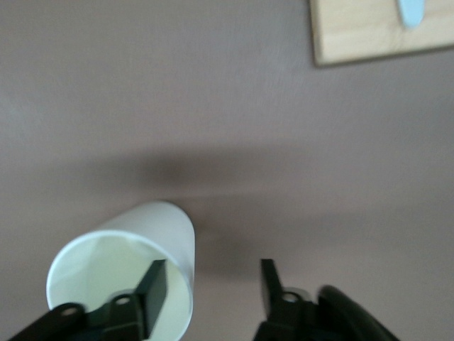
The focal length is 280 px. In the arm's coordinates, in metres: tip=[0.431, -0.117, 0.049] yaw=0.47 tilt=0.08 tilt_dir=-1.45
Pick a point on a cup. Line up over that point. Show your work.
Cup: at (103, 263)
Spot straight below the gripper: (216, 233)
Gap right in the picture: about -0.075 m
Gap up in the picture: about -0.007 m
Picture right, in the arm's axes = (cos(yaw), sin(yaw)) = (cos(0.47), sin(0.47)) = (0.892, 0.453)
Picture up, in the arm's axes = (-sin(yaw), cos(yaw)) = (-0.453, 0.892)
Move = gap right * picture right + gap up * picture up = -0.075 * (0.892, 0.453) + (-0.007) * (-0.453, 0.892) = (-0.064, -0.040) m
New position = tip + move = (0.431, -0.117) + (-0.064, -0.040) = (0.367, -0.157) m
Distance to move = sqrt((-0.064)^2 + (-0.040)^2) = 0.075 m
Lined up to begin with (within 0.02 m)? 0.075 >= 0.02, so no
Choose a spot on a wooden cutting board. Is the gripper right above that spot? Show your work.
Wooden cutting board: at (352, 30)
Spot straight below the gripper: (216, 233)
Gap right in the picture: about 0.093 m
Gap up in the picture: about 0.145 m
Picture right, in the arm's axes = (cos(yaw), sin(yaw)) = (cos(0.47), sin(0.47)) = (0.892, 0.453)
Picture up, in the arm's axes = (-sin(yaw), cos(yaw)) = (-0.453, 0.892)
Move = gap right * picture right + gap up * picture up = 0.093 * (0.892, 0.453) + 0.145 * (-0.453, 0.892) = (0.017, 0.171) m
New position = tip + move = (0.431, -0.117) + (0.017, 0.171) = (0.448, 0.054) m
Distance to move = sqrt(0.017^2 + 0.171^2) = 0.172 m
Lined up (within 0.02 m)? 0.172 >= 0.02, so no
